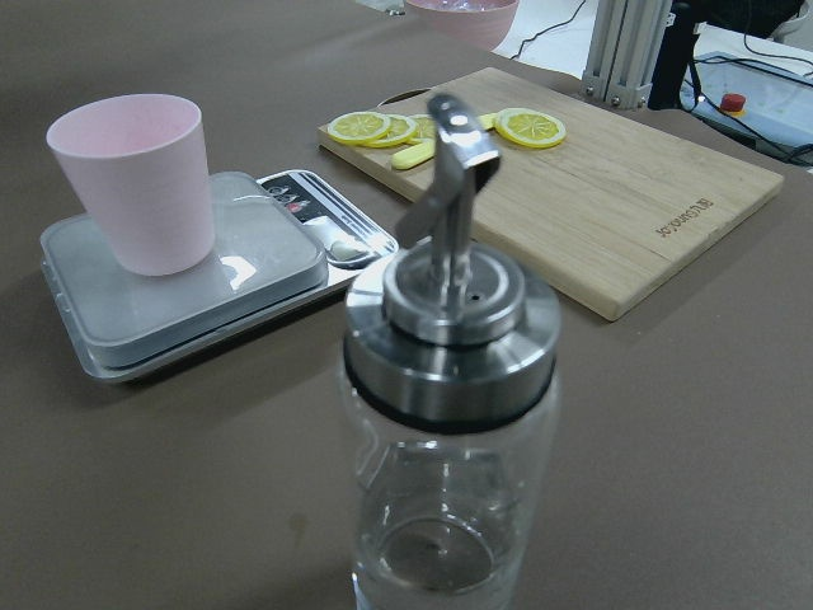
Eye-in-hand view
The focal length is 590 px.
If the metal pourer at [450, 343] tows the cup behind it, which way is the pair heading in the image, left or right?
Right.
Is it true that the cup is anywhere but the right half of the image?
Yes.
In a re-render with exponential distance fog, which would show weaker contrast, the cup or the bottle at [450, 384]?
The cup.
